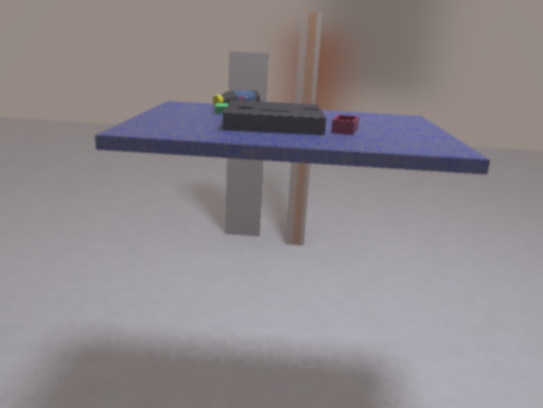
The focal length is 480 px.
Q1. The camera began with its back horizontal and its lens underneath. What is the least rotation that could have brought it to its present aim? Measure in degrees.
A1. 71

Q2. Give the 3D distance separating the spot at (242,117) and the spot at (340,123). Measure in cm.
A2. 21

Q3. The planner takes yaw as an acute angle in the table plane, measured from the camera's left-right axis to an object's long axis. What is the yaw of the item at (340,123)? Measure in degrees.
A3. 73

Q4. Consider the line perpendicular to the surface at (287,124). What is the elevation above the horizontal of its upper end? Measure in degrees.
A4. 0

